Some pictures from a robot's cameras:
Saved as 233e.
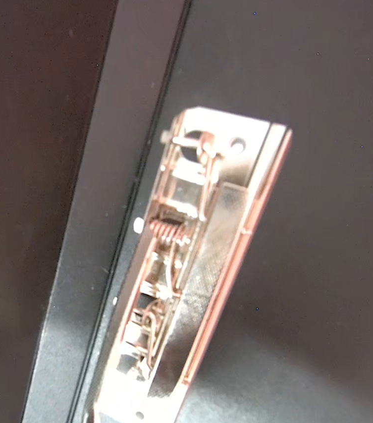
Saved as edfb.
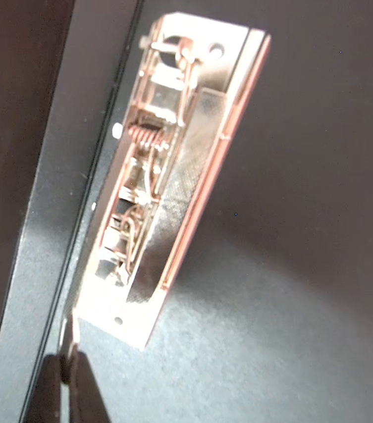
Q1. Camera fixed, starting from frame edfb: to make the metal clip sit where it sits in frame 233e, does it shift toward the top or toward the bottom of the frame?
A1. toward the bottom

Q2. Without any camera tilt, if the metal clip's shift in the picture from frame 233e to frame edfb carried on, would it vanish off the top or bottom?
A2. top

